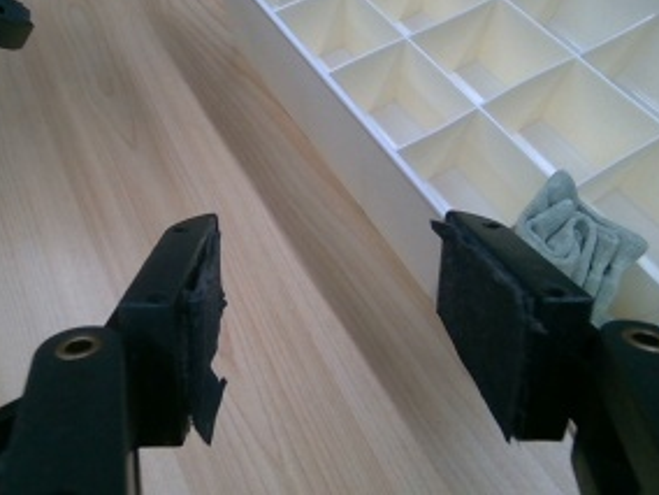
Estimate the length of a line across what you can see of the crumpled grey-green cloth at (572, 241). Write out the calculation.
Actual span ≈ 4.4 cm
Edges: (530, 204), (619, 282)
Apparent span = sqrt((619 - 530)^2 + (282 - 204)^2) = 118 px
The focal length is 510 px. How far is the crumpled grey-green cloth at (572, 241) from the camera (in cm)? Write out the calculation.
Distance = focal length * actual span / apparent span = 510 * 4.4 / 118 = 19.0 cm
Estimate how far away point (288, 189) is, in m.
0.28
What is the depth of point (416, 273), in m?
0.24
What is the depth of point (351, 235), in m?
0.27
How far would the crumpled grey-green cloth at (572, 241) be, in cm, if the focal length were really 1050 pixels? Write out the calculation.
Distance = focal length * actual span / apparent span = 1050 * 4.4 / 118 = 39.2 cm
